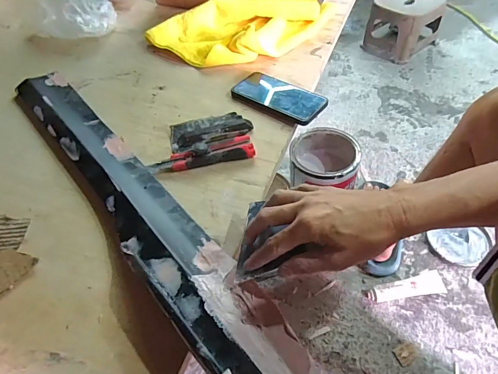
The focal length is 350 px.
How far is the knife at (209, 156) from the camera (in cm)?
52.9
